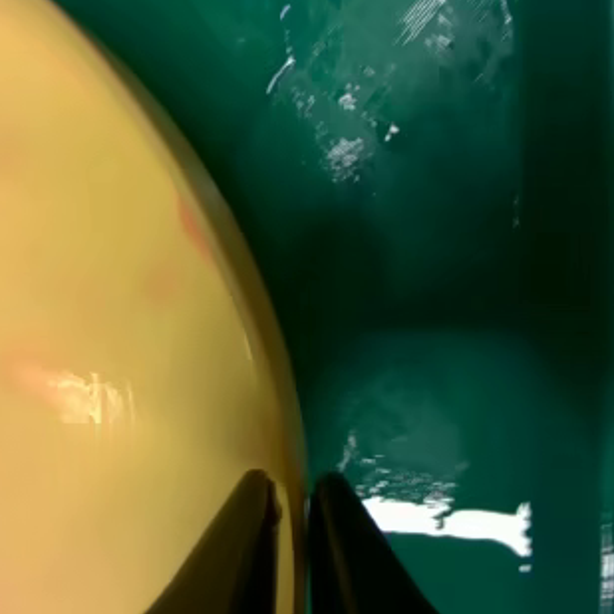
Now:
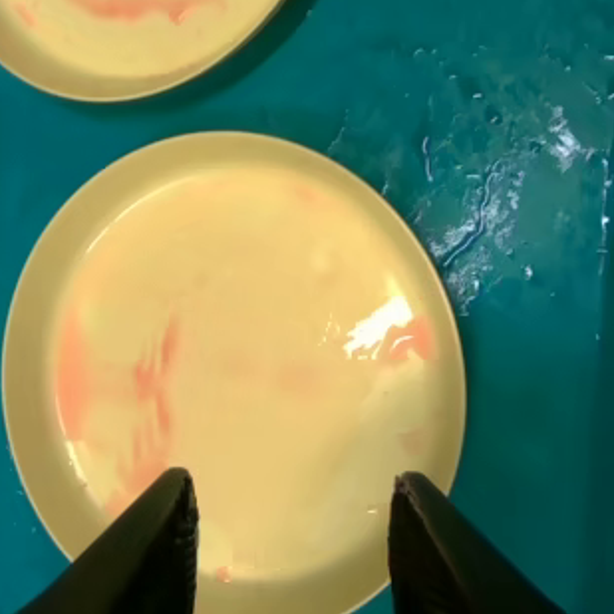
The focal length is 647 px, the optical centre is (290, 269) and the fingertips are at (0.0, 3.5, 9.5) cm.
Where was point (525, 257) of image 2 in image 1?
[380, 104]
